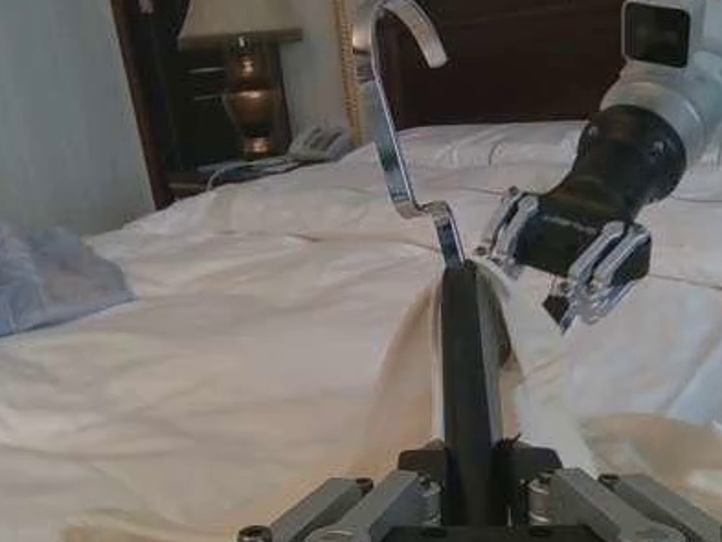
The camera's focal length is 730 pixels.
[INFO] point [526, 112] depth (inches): 83.9
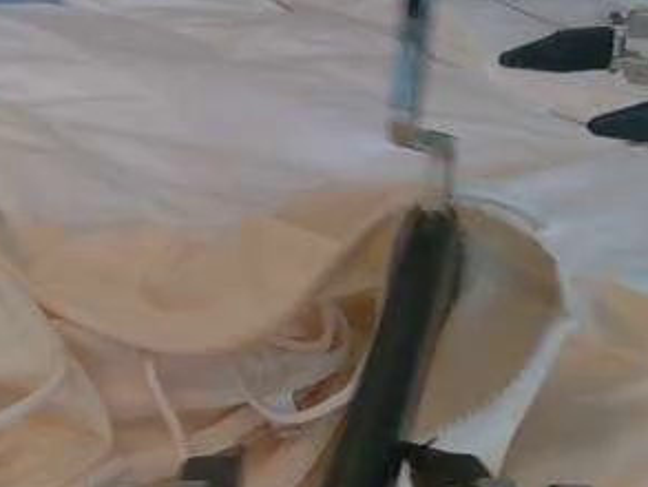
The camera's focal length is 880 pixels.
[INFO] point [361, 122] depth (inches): 29.8
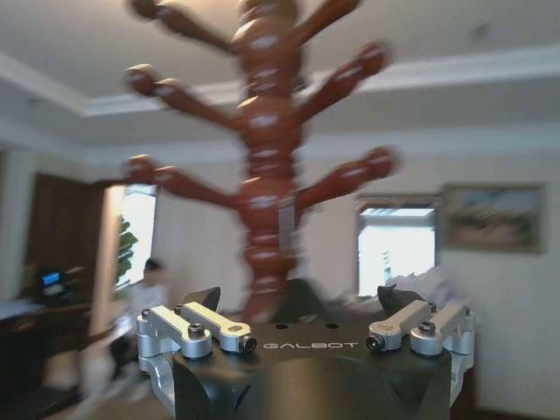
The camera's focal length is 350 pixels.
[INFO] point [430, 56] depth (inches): 88.9
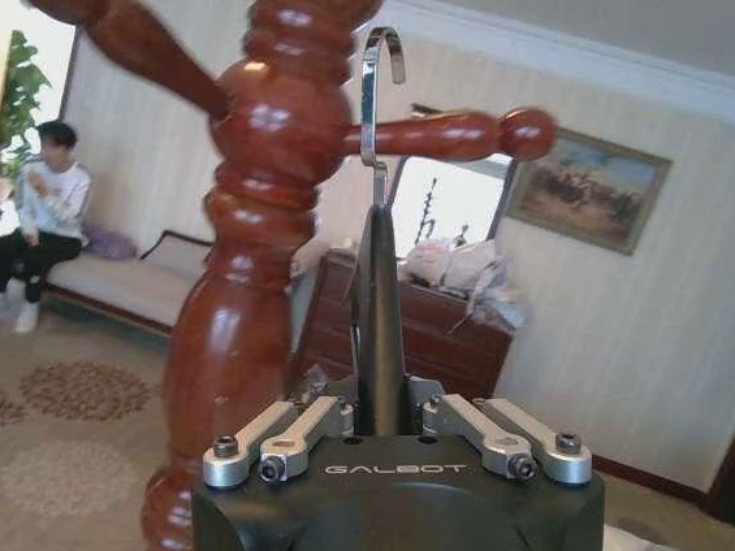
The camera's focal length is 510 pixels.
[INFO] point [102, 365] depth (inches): 107.0
